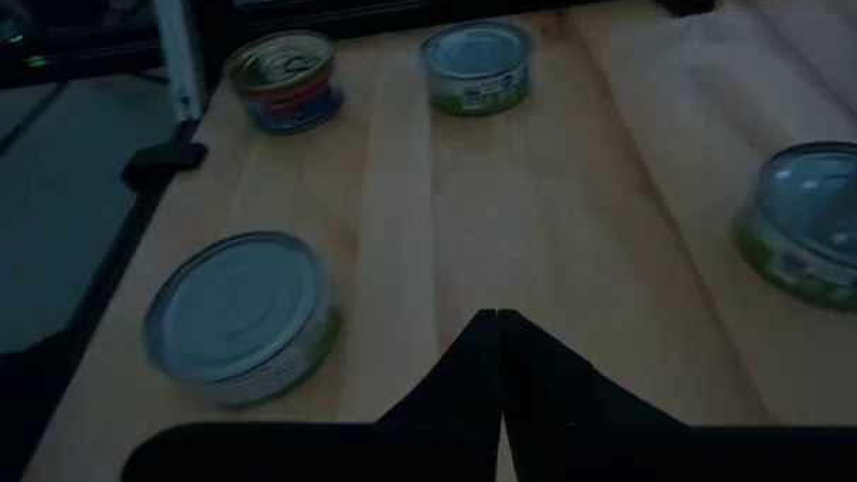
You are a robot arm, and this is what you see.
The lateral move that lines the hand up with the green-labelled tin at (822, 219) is 16 cm right.
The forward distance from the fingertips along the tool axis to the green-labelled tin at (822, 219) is 11 cm.
